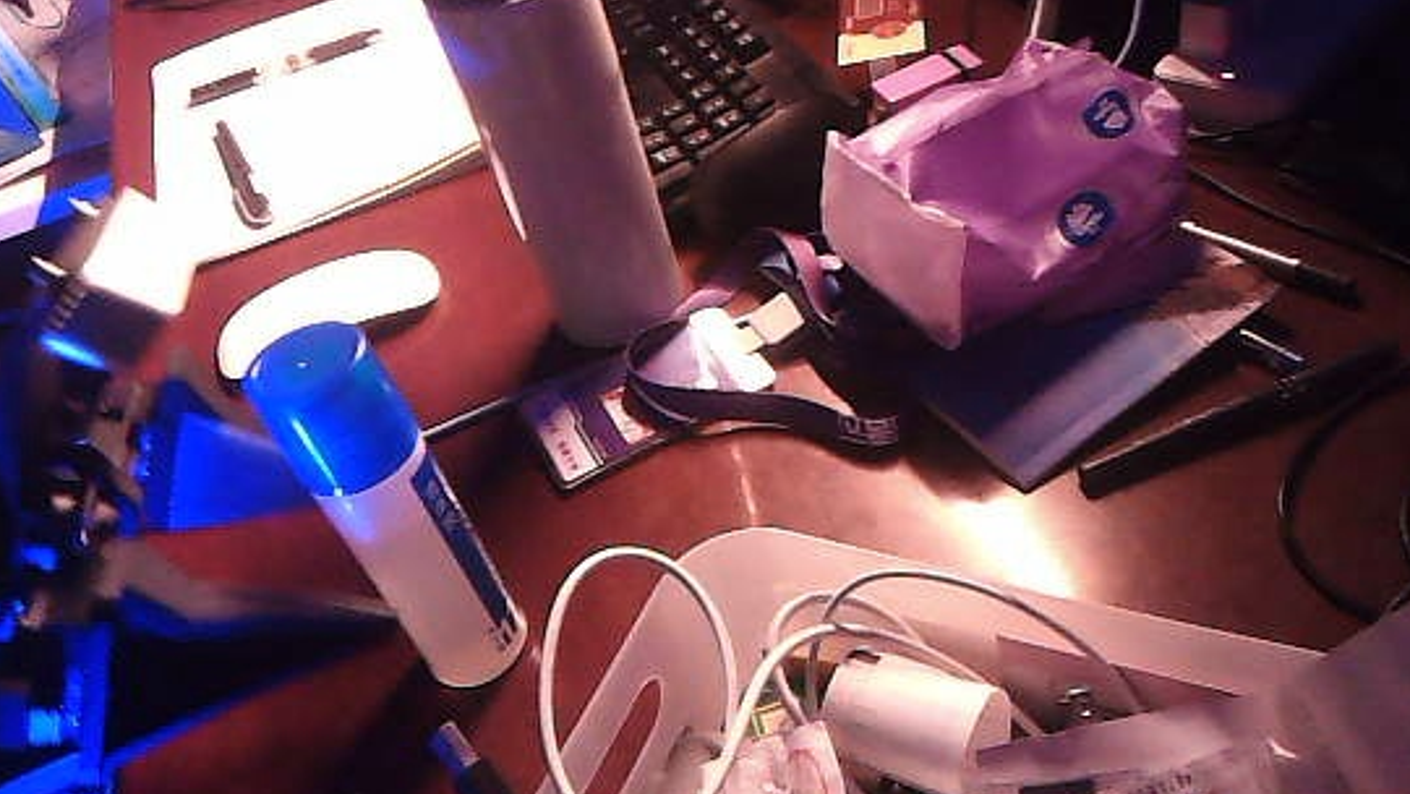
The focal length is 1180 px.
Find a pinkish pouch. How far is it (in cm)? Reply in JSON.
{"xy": [1024, 191], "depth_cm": 48.8}
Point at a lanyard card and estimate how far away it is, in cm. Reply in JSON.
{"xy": [607, 424], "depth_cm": 52.6}
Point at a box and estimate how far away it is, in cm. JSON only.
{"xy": [732, 604], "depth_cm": 35.4}
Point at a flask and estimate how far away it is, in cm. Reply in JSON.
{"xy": [552, 111], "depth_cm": 47.8}
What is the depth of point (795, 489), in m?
0.484
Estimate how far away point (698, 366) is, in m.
0.536
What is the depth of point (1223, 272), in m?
0.515
